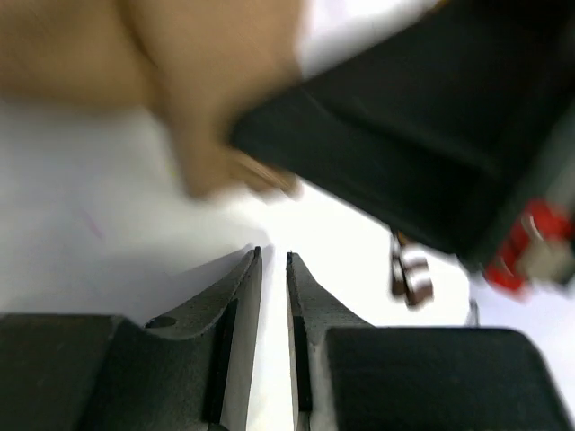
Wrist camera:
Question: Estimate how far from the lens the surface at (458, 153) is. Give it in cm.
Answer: 8

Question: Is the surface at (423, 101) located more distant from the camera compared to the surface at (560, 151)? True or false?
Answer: true

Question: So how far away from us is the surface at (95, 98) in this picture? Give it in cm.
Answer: 10

